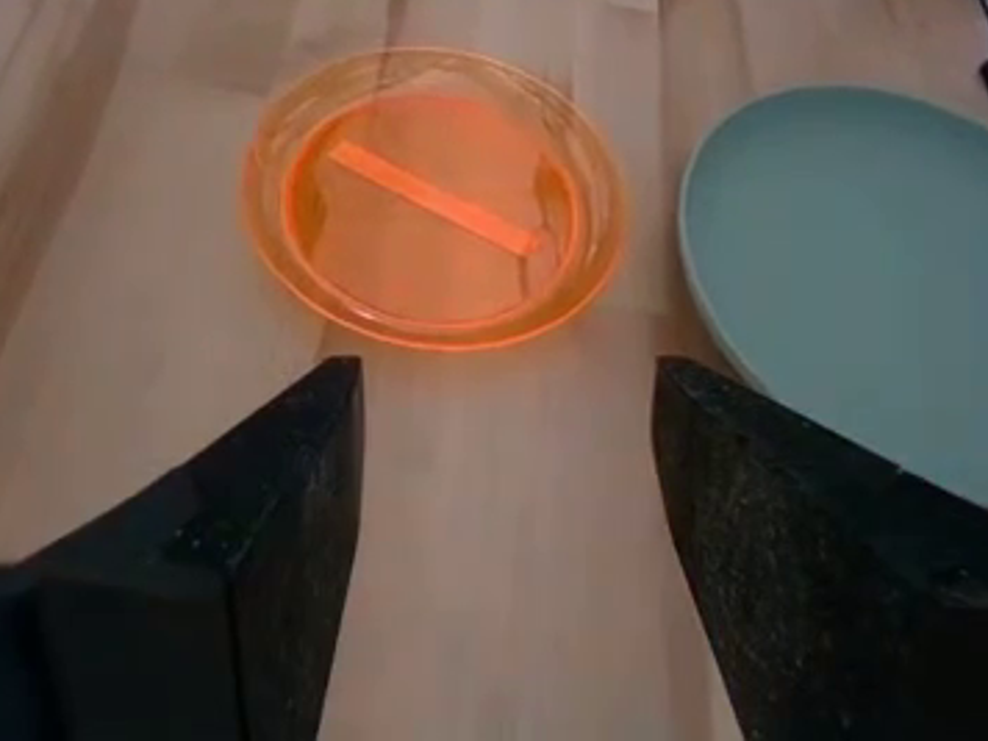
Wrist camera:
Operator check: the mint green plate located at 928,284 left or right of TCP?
Right
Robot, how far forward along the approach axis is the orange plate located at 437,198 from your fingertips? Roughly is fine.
28 centimeters
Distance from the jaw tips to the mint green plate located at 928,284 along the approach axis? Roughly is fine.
27 centimeters
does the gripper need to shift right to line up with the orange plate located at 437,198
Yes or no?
No
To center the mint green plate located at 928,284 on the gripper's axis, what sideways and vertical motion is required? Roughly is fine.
Right by 20 centimeters, down by 9 centimeters
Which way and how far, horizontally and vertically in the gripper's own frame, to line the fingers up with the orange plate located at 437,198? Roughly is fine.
Left by 1 centimeter, down by 6 centimeters
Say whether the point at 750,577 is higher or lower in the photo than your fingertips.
Lower
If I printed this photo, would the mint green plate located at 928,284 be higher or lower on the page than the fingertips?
Higher
